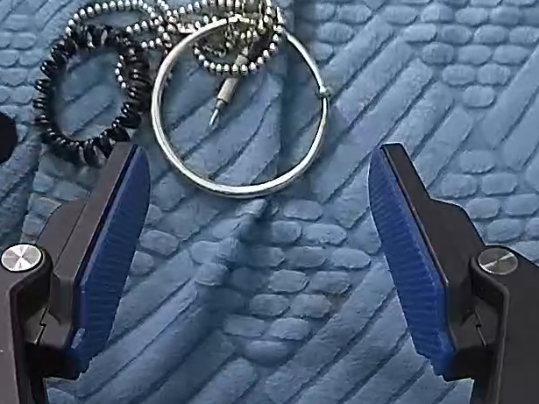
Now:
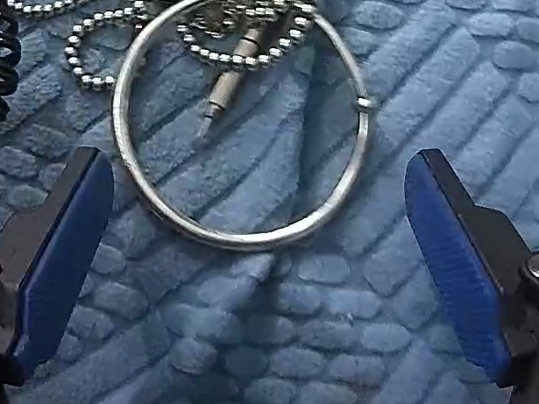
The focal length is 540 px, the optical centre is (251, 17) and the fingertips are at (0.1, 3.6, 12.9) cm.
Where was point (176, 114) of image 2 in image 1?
[195, 109]
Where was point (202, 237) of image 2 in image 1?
[215, 191]
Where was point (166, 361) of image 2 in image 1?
[192, 281]
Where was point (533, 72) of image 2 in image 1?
[454, 64]
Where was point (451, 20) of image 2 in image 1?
[389, 32]
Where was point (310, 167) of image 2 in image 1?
[289, 140]
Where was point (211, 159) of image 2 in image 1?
[220, 138]
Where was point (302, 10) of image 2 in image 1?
[276, 31]
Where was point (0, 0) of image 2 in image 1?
[64, 41]
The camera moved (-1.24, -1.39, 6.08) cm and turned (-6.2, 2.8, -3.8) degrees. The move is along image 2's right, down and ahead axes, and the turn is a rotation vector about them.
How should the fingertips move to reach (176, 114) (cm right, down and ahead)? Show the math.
In image 1: (195, 109)
Lens distortion: small
Corrected for the turn = (195, 109) rotated by (6.2, -2.8, 3.8) degrees = (165, 45)
Parallax in y = 45 − 114 = -69 px
Pixels from centre = 45 − 17 = 28 px
Depth = (focal length × move down − pixels from centre × move ahead) ÷ parallax = (540 × (-1.39) − 28 × 6.08) ÷ (-69) = (-750.6 − 170.24) ÷ (-69) = -920.84 ÷ (-69) = 13.3 cm
Right of the camera = (x − centre x) × depth ÷ focal length = (176 − 251) × 13.3 ÷ 540 = -1.8 cm
Down from the camera = (y − centre y) × depth ÷ focal length = (114 − 17) × 13.3 ÷ 540 = 2.4 cm
From the fingertips = (right, down, depth) − fingertips = (-1.8, 2.4, 13.3) − (0.1, 3.6, 12.9) = (-1.9, -1.2, 0.4) cm
Is that point where the fingertips would close? maybe
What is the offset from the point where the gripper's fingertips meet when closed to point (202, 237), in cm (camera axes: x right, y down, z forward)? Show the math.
In image 1: (215, 191)
Lens distortion: large, but it mostly cancels out here
Corrected for the turn = (215, 191) rotated by (6.2, -2.8, 3.8) degrees = (180, 126)
Parallax in y = 126 − 237 = -111 px
Pixels from centre = 126 − 17 = 109 px
Depth = (focal length × move down − pixels from centre × move ahead) ÷ parallax = (540 × (-1.39) − 109 × 6.08) ÷ (-111) = (-750.6 − 662.72) ÷ (-111) = -1413.32 ÷ (-111) = 12.7 cm
Right of the camera ≈ -1.3 cm
Down from the camera ≈ 5.5 cm
From the fingertips = (right, down, depth) − fingertips = (-1.3, 5.5, 12.7) − (0.1, 3.6, 12.9) = (-1.4, 1.9, -0.2) cm
Is that point where the fingertips would close? maybe
